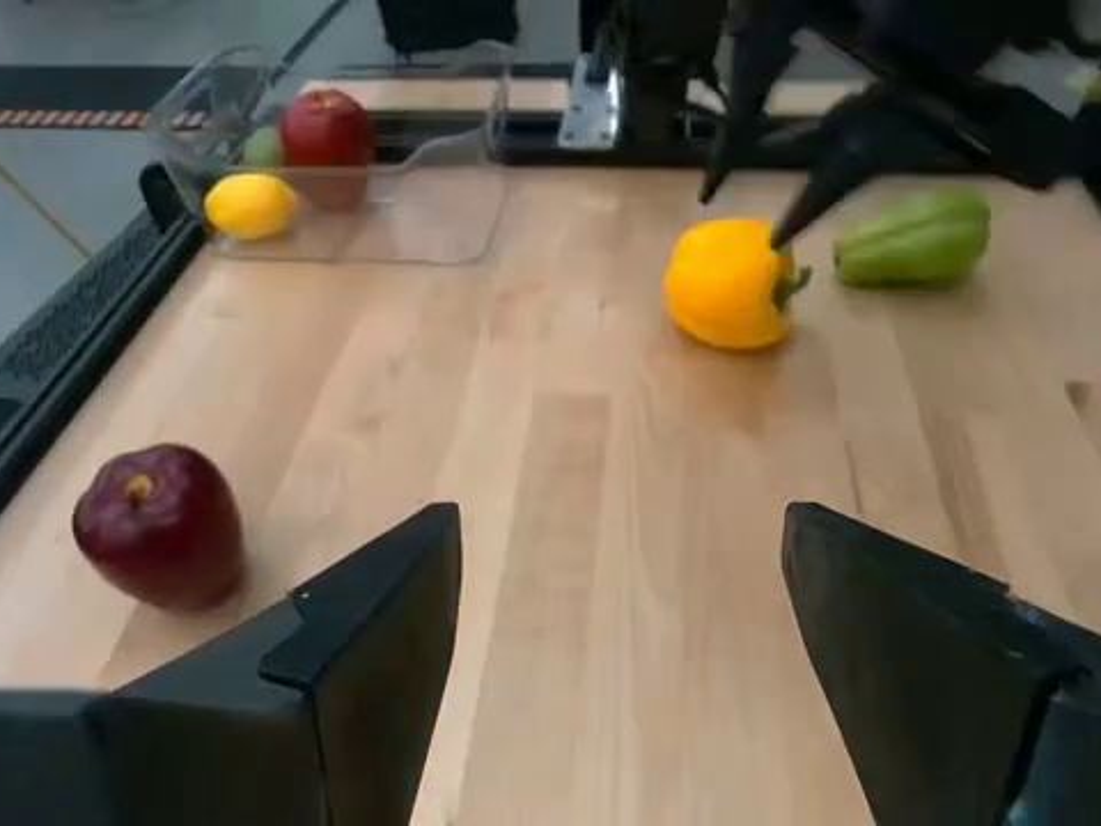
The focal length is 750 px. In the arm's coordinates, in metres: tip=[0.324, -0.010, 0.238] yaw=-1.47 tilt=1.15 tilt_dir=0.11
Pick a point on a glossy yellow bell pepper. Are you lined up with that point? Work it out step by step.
Glossy yellow bell pepper: at (732, 281)
Where the gripper would land if it went straight down: below the image
Error right in the image ≈ 0.092 m
Error up in the image ≈ 0.317 m
Image right, in the arm's axes = (cos(yaw), sin(yaw)) = (cos(-1.47), sin(-1.47)) = (0.101, -0.995)
Image up, in the arm's axes = (-sin(yaw), cos(yaw)) = (0.995, 0.101)
Move = error right × image right + error up × image up = 0.092 × (0.101, -0.995) + 0.317 × (0.995, 0.101) = (0.325, -0.060) m
Goal = tip + move = (0.324, -0.010) + (0.325, -0.060) = (0.649, -0.070) m
Length of the move = √(0.325² + (-0.060)²) = 0.330 m
Lined up (within 0.02 m)? 0.330 ≥ 0.02, so no
